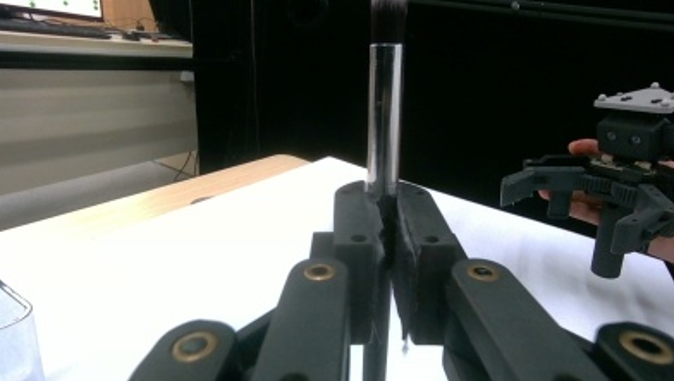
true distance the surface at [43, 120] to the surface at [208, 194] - 114.9cm
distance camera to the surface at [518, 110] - 108.1cm
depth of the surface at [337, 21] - 134.3cm
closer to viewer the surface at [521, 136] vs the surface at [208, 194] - the surface at [208, 194]
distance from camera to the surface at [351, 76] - 136.7cm
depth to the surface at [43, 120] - 127.2cm
